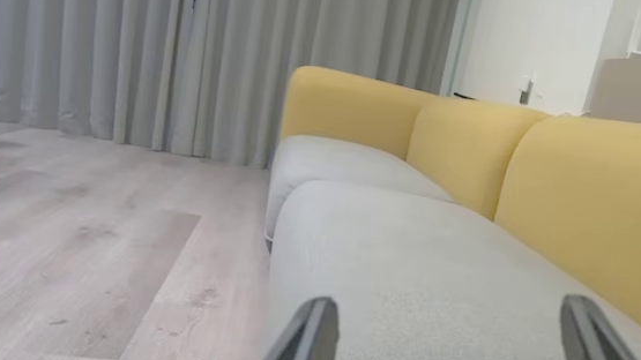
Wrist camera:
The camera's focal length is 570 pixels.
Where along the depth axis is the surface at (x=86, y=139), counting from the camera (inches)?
139.8 inches
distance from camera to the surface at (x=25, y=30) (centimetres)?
352.7 centimetres
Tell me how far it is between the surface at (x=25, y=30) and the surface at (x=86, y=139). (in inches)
24.7 inches
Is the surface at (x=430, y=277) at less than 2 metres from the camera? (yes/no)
yes
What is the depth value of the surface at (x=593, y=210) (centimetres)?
111.0 centimetres
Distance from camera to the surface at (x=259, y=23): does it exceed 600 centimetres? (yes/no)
no
